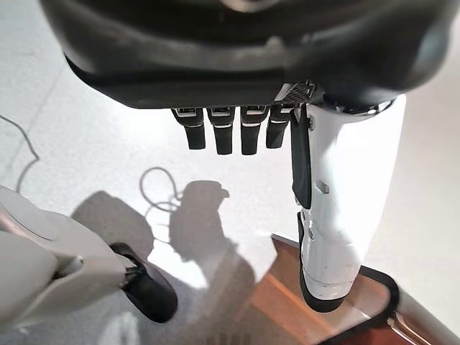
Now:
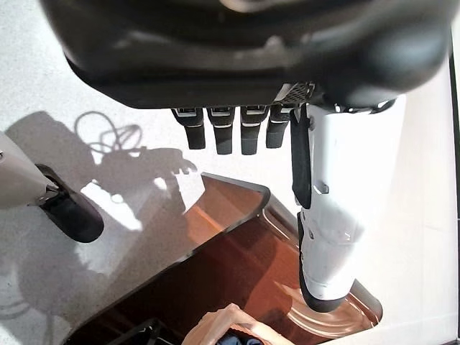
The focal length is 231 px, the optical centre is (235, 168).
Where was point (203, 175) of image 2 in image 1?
[273, 237]
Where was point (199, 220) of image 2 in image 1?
[274, 292]
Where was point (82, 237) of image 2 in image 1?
[159, 316]
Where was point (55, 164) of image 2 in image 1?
[134, 238]
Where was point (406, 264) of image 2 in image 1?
out of view
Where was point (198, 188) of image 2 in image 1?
[268, 252]
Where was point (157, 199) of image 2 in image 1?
[228, 267]
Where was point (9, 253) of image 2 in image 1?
[91, 334]
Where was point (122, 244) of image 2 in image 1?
[197, 321]
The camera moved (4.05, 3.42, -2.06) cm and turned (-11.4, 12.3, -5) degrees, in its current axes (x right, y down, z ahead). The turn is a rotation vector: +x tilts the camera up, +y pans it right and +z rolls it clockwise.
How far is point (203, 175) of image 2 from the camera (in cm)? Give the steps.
In image 1: (273, 237)
Lens distortion: small
With the camera's turn undone = (273, 237) rotated by (11.4, -12.3, 5) degrees = (219, 189)
Parallax in x = 219 - 203 = 16 px
Pixels from centre = 219 - 235 = -16 px
Depth = (focal length * move right - pixels from centre * move ahead) / parallax = (231 * 4.05 - (-16) * (-2.06)) / 16 = (935.55 - 32.96) / 16 = 902.59 / 16 = 56.4 cm
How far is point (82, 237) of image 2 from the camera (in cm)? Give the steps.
In image 1: (159, 316)
Lens distortion: small
With the camera's turn undone = (159, 316) rotated by (11.4, -12.3, 5) degrees = (99, 260)
Parallax in y = 260 - 237 = 23 px
Pixels from centre = 260 - 168 = 92 px
Depth = (focal length * move down - pixels from centre * move ahead) / parallax = (231 * 3.42 - 92 * (-2.06)) / 23 = (790.02 - (-189.52)) / 23 = 979.54 / 23 = 42.6 cm
